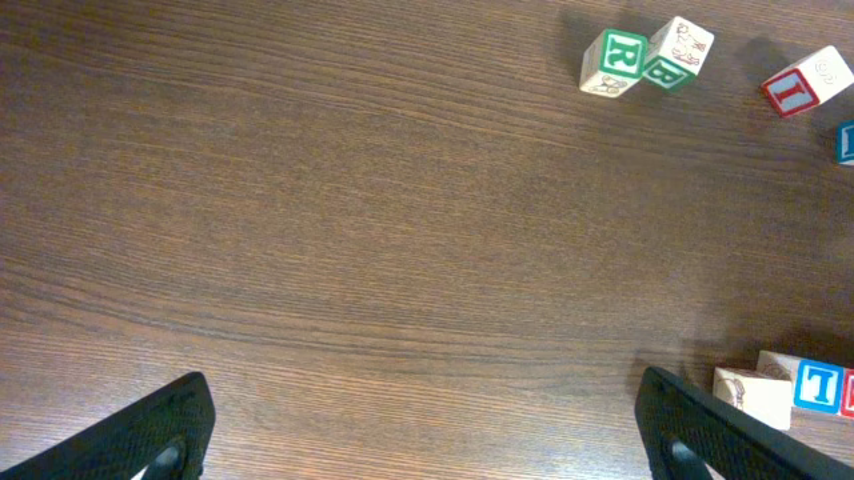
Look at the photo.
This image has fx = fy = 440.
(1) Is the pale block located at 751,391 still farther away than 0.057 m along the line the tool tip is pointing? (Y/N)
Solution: Y.
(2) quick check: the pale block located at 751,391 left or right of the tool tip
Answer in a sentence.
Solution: Aligning the TCP with the pale block located at 751,391 requires a shift to the right.
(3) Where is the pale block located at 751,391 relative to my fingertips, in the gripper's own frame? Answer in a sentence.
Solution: In the gripper's frame, the offset from the fingertips to the pale block located at 751,391 is 0.205 m to the right, 0.132 m down and 0.131 m forward.
